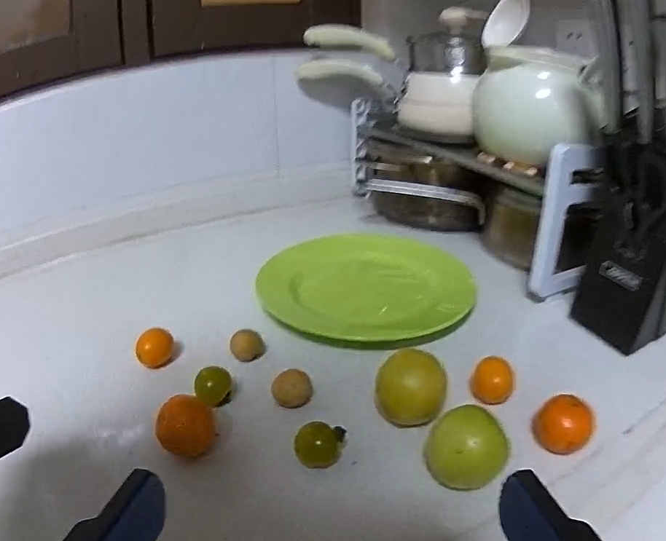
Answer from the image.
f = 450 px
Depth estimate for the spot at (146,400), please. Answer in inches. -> Depth: 12.5 in.
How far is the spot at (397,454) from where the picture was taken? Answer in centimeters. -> I'd say 26.9 cm.
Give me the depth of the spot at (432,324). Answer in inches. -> 14.7 in, roughly.
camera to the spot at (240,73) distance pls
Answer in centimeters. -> The depth is 61.3 cm.
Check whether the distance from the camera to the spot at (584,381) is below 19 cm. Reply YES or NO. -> NO.
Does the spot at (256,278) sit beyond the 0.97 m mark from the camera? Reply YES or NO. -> NO.
